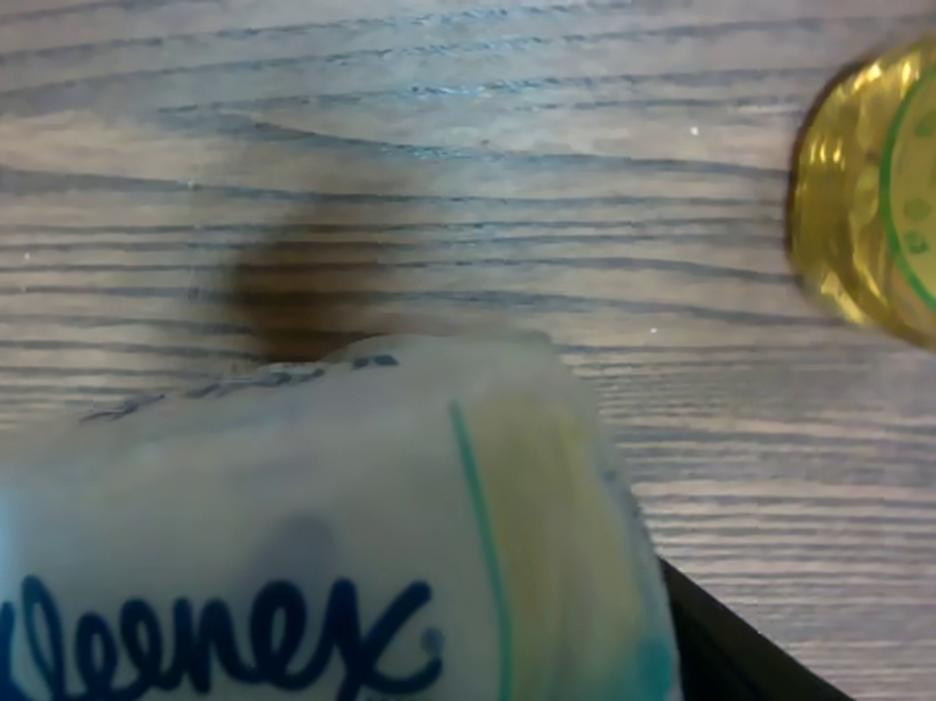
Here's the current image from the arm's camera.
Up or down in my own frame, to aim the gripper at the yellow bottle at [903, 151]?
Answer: up
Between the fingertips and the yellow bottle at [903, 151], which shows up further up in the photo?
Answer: the yellow bottle at [903, 151]
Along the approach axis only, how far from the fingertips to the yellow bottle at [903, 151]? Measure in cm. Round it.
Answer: 5
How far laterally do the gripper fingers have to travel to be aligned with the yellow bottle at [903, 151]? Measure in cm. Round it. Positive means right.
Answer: +9
